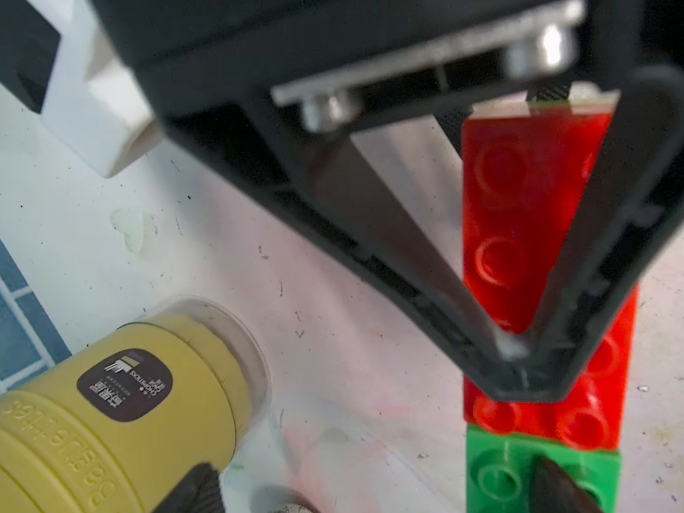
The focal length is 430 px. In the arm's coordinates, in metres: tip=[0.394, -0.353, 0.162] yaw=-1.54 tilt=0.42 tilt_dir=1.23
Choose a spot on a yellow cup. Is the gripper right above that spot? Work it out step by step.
Yellow cup: pixel (71, 444)
Where the gripper would land: (482, 234)
Offset right in the picture ≈ -0.145 m
Offset up in the picture ≈ -0.063 m
Picture right, in the arm's axes = (cos(yaw), sin(yaw)) = (cos(-1.54), sin(-1.54)) = (0.031, -1.000)
Picture up, in the arm's axes = (-sin(yaw), cos(yaw)) = (1.000, 0.031)
Move = offset right * picture right + offset up * picture up = -0.145 * (0.031, -1.000) + (-0.063) * (1.000, 0.031) = (-0.067, 0.143) m
Goal = tip + move = (0.394, -0.353) + (-0.067, 0.143) = (0.327, -0.210) m
Distance to move = sqrt((-0.067)^2 + 0.143^2) = 0.158 m
Lined up (within 0.02 m)? 0.158 >= 0.02, so no
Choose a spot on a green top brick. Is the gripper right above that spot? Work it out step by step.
Green top brick: pixel (500, 483)
Where the gripper would land: (482, 234)
Offset right in the picture ≈ 0.026 m
Offset up in the picture ≈ -0.006 m
Picture right, in the arm's axes = (cos(yaw), sin(yaw)) = (cos(-1.54), sin(-1.54)) = (0.031, -1.000)
Picture up, in the arm's axes = (-sin(yaw), cos(yaw)) = (1.000, 0.031)
Move = offset right * picture right + offset up * picture up = 0.026 * (0.031, -1.000) + (-0.006) * (1.000, 0.031) = (-0.005, -0.026) m
Goal = tip + move = (0.394, -0.353) + (-0.005, -0.026) = (0.389, -0.379) m
Distance to move = sqrt((-0.005)^2 + (-0.026)^2) = 0.026 m
Lined up (within 0.02 m)? 0.026 >= 0.02, so no
